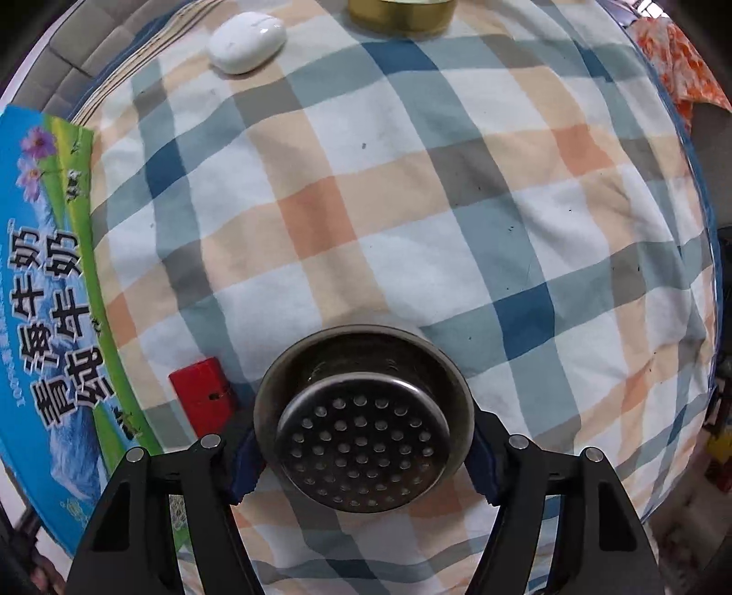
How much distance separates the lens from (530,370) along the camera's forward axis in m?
0.114

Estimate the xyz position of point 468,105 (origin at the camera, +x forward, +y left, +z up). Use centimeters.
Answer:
(10.1, -5.0, 9.7)

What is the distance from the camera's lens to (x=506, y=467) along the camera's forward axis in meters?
0.064

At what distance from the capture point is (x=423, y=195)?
0.363 feet

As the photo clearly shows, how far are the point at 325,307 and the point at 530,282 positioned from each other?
92 millimetres

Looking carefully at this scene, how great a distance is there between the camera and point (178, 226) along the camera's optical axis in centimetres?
12.1

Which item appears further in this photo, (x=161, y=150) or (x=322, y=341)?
(x=161, y=150)

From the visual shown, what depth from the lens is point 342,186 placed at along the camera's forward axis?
0.113 m

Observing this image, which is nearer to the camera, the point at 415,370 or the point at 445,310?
the point at 415,370

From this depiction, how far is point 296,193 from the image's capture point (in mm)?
115

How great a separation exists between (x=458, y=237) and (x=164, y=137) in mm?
177

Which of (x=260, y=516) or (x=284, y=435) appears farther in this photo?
(x=260, y=516)

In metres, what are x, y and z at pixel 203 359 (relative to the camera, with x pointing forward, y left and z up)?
(0.129, 0.084, -0.025)

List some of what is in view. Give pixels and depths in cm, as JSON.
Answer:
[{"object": "red block", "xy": [203, 393], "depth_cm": 12.4}, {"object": "metal strainer", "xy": [363, 428], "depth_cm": 7.0}, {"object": "checked cloth", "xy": [411, 206], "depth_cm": 11.2}]

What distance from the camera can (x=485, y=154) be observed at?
104mm

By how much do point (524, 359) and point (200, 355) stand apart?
0.160m

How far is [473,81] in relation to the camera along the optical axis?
9.8 centimetres

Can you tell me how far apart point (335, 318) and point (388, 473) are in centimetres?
6.9
